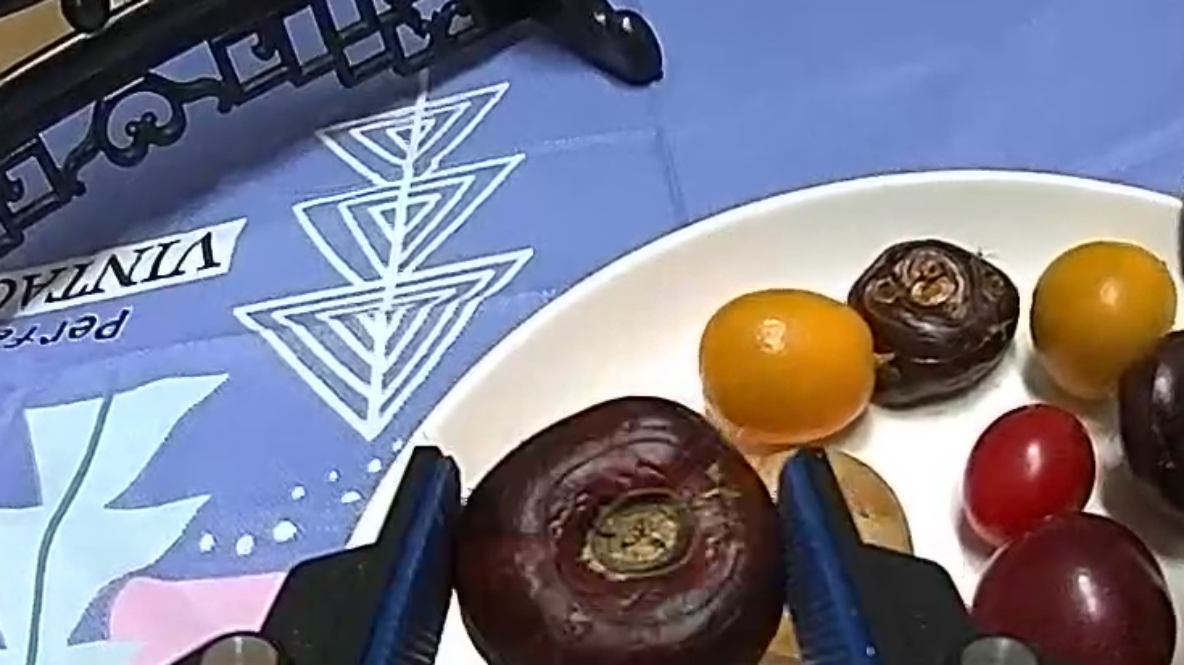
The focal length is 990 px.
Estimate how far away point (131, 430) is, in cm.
29.0
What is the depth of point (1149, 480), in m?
0.18
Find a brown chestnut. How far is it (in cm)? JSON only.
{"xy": [936, 309], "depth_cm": 22.6}
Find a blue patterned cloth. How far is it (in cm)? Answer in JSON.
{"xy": [176, 411], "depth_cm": 29.3}
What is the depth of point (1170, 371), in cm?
18.1
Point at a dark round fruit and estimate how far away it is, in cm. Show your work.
Location: (614, 578)
Endpoints: (473, 641), (769, 494)
Apparent size = sqrt((769 - 473)^2 + (641 - 494)^2) = 330 px
Real size: about 3.9 cm
Depth = focal length * real size / apparent size = 990 * 3.9 / 330 = 11.7 cm
